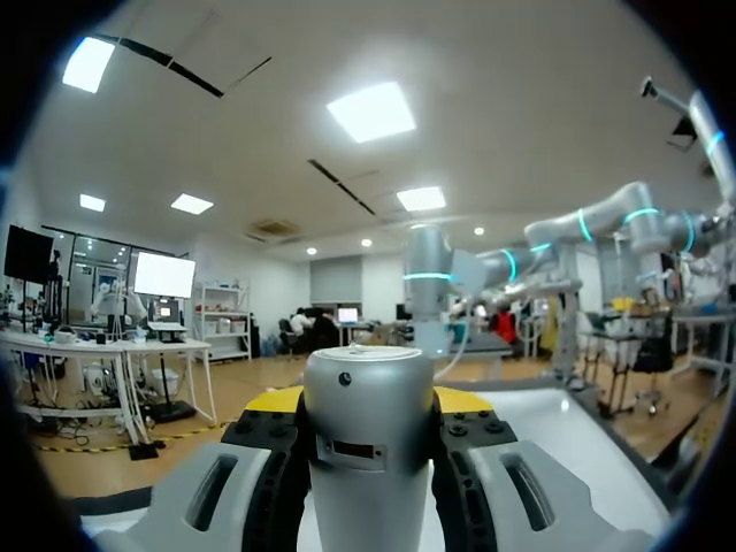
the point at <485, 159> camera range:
2.29 m.
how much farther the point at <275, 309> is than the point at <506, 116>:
3.95 m.
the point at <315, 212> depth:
3.71 m.
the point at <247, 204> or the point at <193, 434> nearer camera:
The point at <193, 434>.
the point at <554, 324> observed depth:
3.44 m.
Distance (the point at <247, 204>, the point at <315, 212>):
1.10 m.
